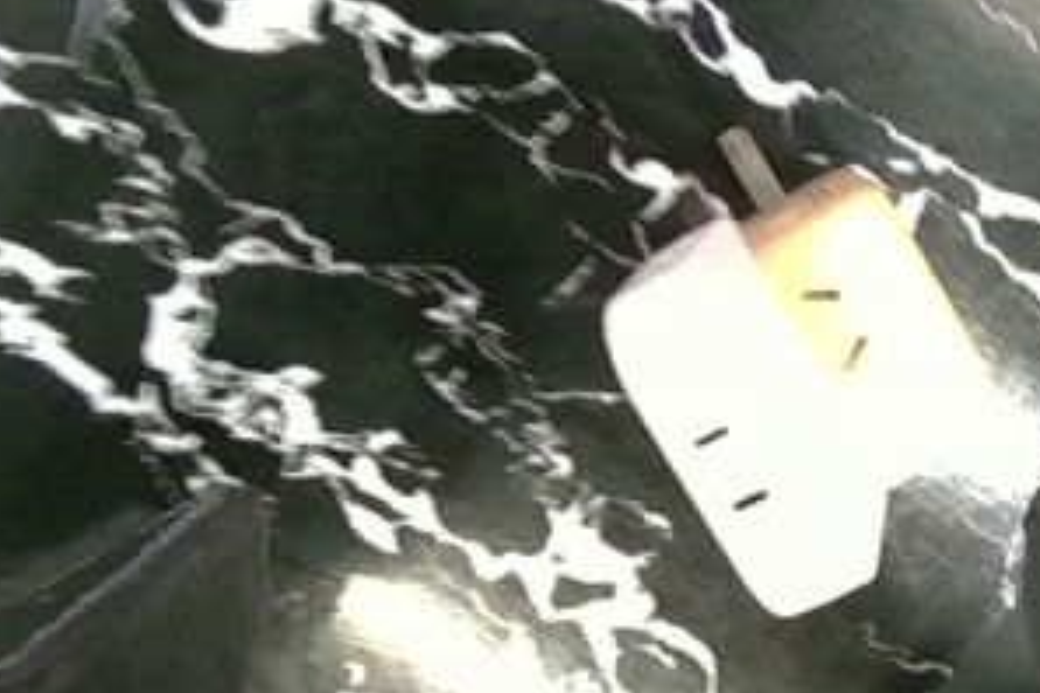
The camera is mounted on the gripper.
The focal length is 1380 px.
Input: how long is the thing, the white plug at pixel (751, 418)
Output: roughly 64 millimetres
